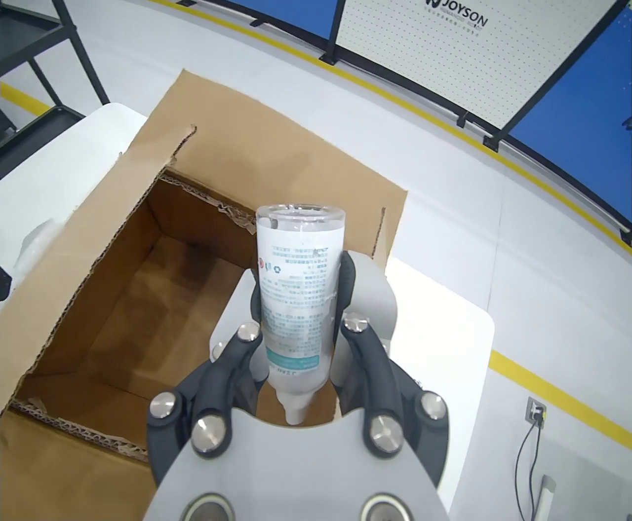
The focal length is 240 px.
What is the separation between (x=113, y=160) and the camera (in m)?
0.464

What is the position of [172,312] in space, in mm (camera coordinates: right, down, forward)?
(-211, 83, 360)

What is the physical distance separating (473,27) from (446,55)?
0.223 m

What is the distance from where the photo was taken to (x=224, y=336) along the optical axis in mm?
89

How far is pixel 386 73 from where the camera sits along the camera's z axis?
1819 millimetres

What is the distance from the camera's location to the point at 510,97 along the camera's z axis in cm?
157.8

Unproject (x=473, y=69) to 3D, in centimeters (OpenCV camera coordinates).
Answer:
(115.4, -134.2, 155.5)

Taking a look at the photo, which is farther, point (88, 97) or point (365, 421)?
point (88, 97)

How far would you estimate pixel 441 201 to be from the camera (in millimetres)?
1444

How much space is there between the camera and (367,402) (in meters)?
0.066

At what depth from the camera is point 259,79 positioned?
1593 millimetres

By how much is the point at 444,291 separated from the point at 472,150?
1813 mm

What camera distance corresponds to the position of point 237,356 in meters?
0.077

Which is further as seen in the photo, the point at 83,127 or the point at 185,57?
the point at 185,57

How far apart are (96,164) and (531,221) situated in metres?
2.195

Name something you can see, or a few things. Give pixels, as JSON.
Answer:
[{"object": "clear bottle", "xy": [295, 247]}]

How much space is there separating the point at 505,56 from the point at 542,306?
1613 millimetres
